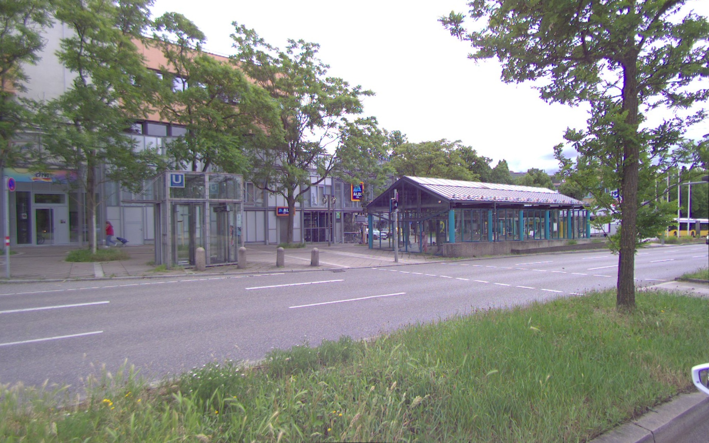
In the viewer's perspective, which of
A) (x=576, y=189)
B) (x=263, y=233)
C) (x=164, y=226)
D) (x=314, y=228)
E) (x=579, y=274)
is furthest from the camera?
(x=314, y=228)

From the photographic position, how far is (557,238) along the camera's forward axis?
26.8 meters

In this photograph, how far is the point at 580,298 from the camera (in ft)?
20.9

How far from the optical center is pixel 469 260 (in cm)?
1699

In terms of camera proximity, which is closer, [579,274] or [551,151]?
[551,151]

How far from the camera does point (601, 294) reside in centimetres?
652

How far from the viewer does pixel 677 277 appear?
32.4 ft

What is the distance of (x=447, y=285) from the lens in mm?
9233

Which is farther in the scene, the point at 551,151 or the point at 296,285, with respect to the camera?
the point at 296,285

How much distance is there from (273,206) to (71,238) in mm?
13624

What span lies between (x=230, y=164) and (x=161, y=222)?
15.7 ft

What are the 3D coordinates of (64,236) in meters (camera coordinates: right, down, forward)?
(-18.35, 0.77, 22.76)

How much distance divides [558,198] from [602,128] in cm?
2611

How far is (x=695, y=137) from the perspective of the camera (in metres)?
5.02

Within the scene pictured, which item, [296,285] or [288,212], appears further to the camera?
[288,212]

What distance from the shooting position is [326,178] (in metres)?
33.9

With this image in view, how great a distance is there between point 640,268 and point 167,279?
1536 cm

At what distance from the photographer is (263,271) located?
1307cm

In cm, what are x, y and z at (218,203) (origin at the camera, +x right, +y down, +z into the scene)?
(-635, -90, 1670)

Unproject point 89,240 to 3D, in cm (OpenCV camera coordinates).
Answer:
(-1435, 84, 1947)

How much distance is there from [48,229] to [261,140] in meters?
14.0

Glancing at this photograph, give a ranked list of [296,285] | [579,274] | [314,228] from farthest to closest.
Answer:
[314,228]
[579,274]
[296,285]

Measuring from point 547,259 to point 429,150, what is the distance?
1687 cm
